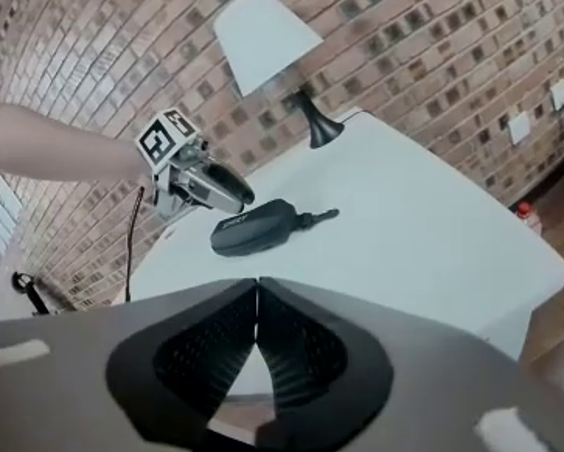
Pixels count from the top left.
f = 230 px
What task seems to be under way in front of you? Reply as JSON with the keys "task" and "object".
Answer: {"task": "reaching for an object on a table with a hand-held gripper", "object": "black pouch-like case with a strap"}
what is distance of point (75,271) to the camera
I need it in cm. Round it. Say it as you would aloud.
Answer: one hundred twenty-one centimetres
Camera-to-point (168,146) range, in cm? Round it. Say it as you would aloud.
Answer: twenty-nine centimetres
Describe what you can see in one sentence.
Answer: A person's arm with a gripper bearing black-and-white markers reaches toward a black pouch-like item on a white table, with a lamp and a brick-patterned wall behind it and the dark jaws of my own gripper in the foreground.
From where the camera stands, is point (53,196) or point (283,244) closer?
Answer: point (283,244)
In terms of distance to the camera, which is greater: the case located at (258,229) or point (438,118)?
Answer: point (438,118)
